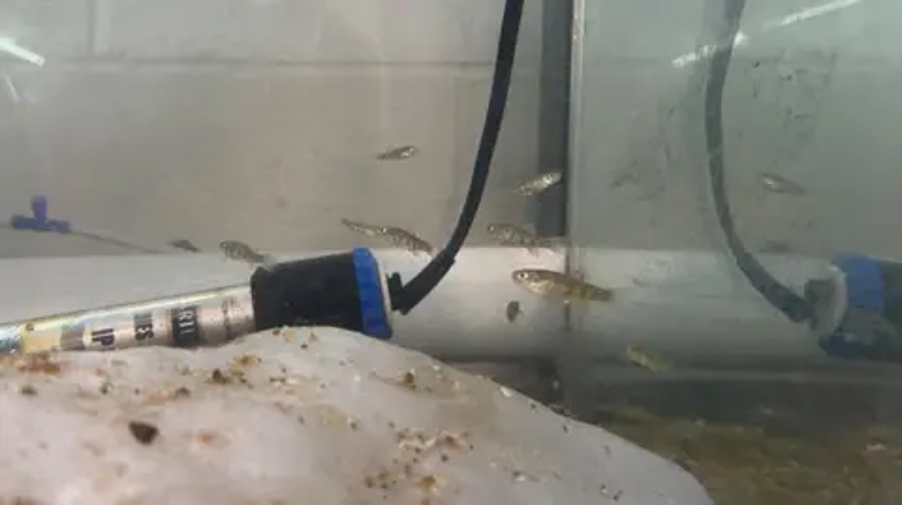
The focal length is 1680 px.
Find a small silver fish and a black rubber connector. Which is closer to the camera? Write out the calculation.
Small silver fish: at (560, 286), depth ≈ 74.0 cm
Black rubber connector: at (309, 293), depth ≈ 66.0 cm
Depths: 66.0 < 74.0
Closer: black rubber connector
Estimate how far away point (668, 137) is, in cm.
78.6
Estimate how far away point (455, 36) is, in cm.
87.0
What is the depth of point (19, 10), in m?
0.853
